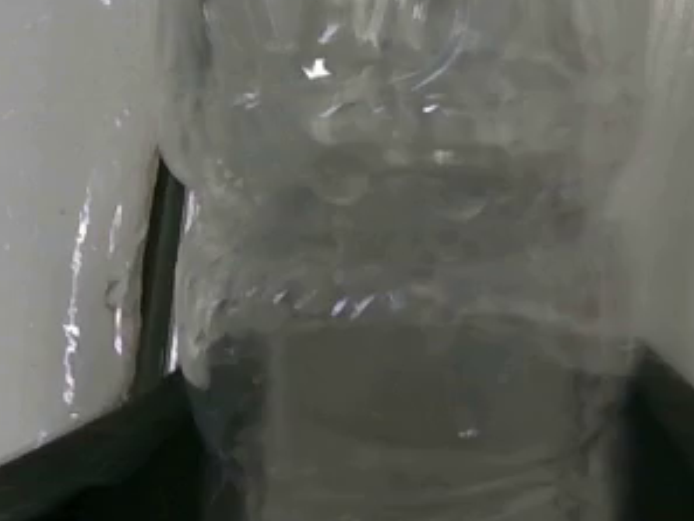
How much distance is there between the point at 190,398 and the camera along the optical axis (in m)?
0.12

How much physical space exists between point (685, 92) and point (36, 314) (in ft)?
0.38

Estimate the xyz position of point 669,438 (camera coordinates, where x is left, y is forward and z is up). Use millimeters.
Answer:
(-34, 95, -19)

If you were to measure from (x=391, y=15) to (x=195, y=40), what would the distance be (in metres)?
0.03

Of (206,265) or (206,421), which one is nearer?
(206,421)

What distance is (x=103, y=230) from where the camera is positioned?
161 mm

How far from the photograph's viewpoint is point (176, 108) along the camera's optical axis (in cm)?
14.9

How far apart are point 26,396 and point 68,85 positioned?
5.5cm

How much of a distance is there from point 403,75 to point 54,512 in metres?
0.08

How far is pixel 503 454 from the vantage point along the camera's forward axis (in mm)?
138

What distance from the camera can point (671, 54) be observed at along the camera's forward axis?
0.14 m

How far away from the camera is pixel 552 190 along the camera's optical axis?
0.14 meters

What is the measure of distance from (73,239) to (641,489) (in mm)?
102

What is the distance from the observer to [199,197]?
0.488ft

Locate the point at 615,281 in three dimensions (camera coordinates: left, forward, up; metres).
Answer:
(-0.043, 0.144, -0.003)

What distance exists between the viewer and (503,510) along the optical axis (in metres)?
0.14

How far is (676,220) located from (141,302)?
0.300ft

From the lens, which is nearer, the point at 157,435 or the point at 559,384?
the point at 157,435

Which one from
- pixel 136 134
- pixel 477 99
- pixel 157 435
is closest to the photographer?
pixel 157 435

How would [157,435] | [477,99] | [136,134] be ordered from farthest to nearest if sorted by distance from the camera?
[136,134] → [477,99] → [157,435]

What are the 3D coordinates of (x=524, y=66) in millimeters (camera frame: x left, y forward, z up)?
(-26, 134, 29)

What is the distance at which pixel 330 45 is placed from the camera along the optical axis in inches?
5.32

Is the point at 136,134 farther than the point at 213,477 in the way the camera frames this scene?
Yes
